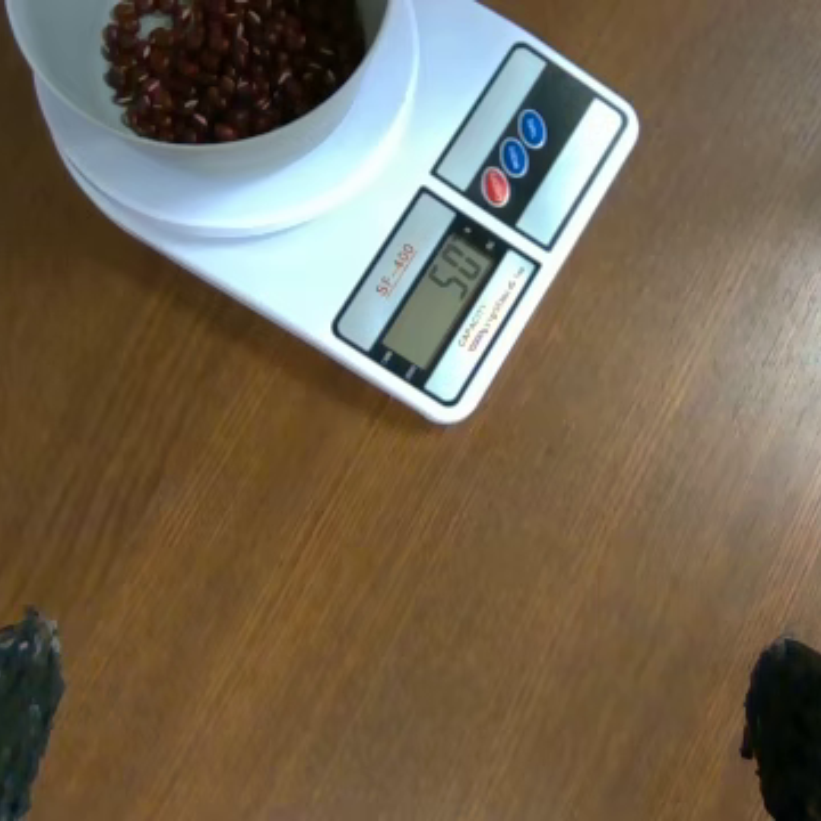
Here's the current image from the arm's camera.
Q1. How far forward is the bowl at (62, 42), measured from the fingertips along where the gripper points? (Unit: centimetres) Roughly is fine. Number only.
A1. 20

Q2. How far does the hand have to reach forward to get level with the scale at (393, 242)? (Unit: centimetres) Roughly is fine. Number only.
A2. 21

Q3. Relative to the hand, does the bowl fall on the left or right?
A3. left

Q4. As viewed from the wrist camera, by how much is the bowl above or below the gripper's line? (Unit: centimetres) Roughly is fine.
A4. up: 8

